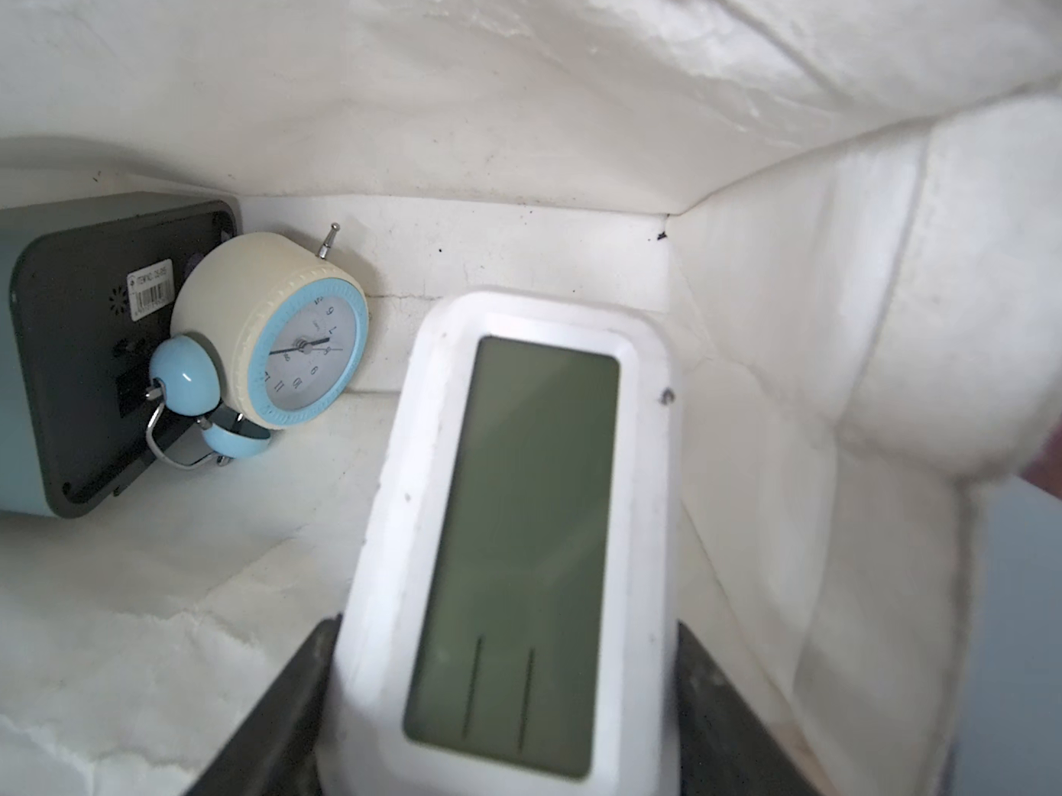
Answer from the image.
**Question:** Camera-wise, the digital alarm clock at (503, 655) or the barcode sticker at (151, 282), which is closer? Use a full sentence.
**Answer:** Of the digital alarm clock at (503, 655) and the barcode sticker at (151, 282), the shallower in depth is the digital alarm clock.

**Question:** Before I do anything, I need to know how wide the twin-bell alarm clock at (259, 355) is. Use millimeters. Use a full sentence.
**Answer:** The twin-bell alarm clock at (259, 355) has a width of 99 mm.

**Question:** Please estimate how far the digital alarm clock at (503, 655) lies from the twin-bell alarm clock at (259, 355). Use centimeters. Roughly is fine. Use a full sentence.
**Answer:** The real-world distance between the digital alarm clock at (503, 655) and the twin-bell alarm clock at (259, 355) is approximately 19 cm.

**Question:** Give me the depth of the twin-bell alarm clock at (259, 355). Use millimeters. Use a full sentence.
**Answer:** Along the camera's viewing axis, the twin-bell alarm clock at (259, 355) is 227 mm out.

